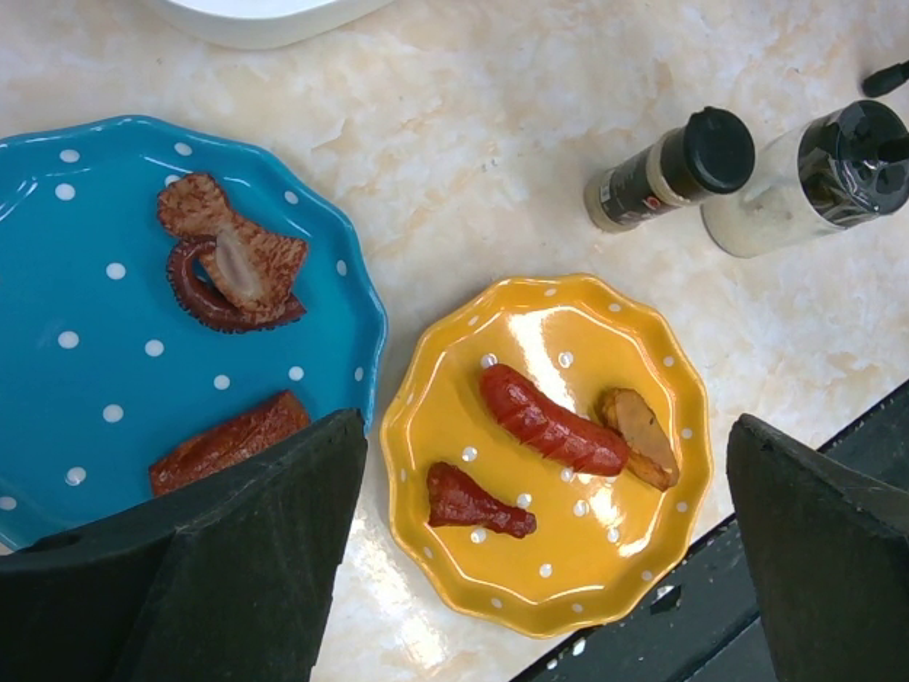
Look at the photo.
Operator: To put the red sausage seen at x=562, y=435 where the blue plate seen at x=73, y=374 is, should it go right or left in the photo?
Robot: Left.
Operator: In the picture, would the red sausage be moved right or left to get to the shaker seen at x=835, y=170?
Robot: Right.
Operator: In comparison with the blue plate seen at x=73, y=374, is the yellow plate seen at x=562, y=580 positioned left or right in the photo?
Robot: Right.
Operator: As seen in the frame, should the yellow plate seen at x=562, y=580 be carried up or down to reach the blue plate seen at x=73, y=374?
Robot: Up.
